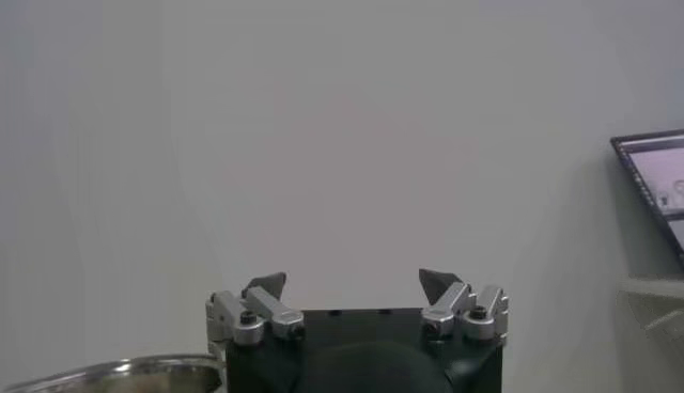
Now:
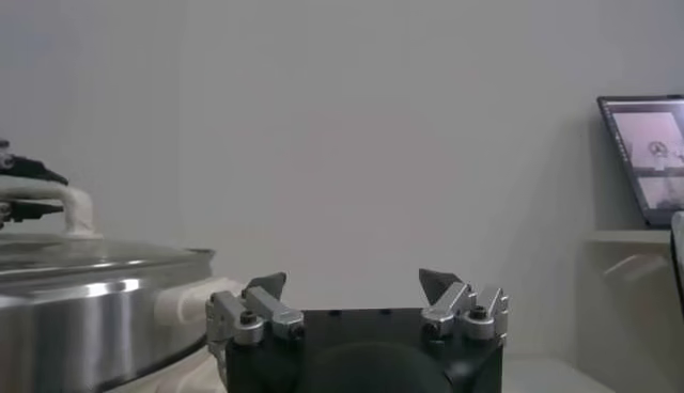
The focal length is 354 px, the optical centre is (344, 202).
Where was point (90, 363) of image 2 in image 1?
out of view
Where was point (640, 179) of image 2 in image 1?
[671, 224]
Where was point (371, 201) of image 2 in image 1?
[386, 265]
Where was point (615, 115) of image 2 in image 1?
[632, 156]
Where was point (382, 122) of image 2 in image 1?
[389, 183]
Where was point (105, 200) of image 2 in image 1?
[120, 285]
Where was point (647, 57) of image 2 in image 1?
[657, 91]
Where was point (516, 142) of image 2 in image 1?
[531, 191]
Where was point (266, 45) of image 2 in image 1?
[268, 117]
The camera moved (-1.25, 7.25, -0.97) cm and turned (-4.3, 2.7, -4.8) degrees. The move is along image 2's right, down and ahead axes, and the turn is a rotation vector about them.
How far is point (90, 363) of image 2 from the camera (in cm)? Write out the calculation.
Same point in image 1: out of view, so can't triangulate
Depth by eye ~ 20.2 cm
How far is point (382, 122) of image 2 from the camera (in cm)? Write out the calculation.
Same point in image 1: (389, 183)
Lens distortion: small
With the camera's turn undone = (389, 183) rotated by (4.3, -2.7, 4.8) degrees = (375, 160)
Shift in y = 160 - 122 = 38 px
Pixels from centre = 160 - 202 = -42 px
Depth = (focal length * move down - pixels from centre * move ahead) / shift = (354 * 7.25 - (-42) * (-0.97)) / 38 = (2566.5 - 40.74) / 38 = 2525.76 / 38 = 66.5 cm
